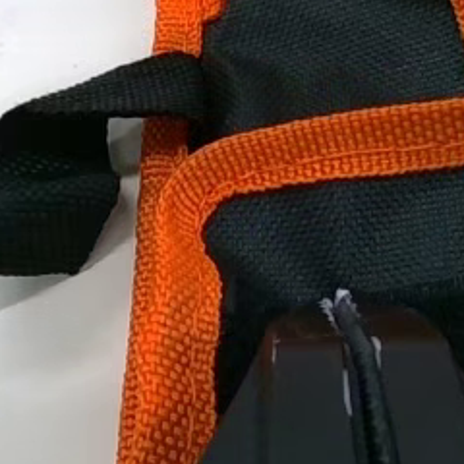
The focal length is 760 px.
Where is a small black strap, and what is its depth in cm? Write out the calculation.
Pixel: (35, 198)
Endpoints: (7, 112), (115, 200)
Span in pixels = √((115 − 7)² + (200 − 112)²) = 139 px
Physical span ≈ 2.1 cm
Depth = focal length × physical span / span in pixels = 760 × 2.1 / 139 = 11.5 cm
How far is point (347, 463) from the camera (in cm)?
6.3
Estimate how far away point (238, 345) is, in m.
0.10
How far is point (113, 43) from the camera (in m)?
0.15
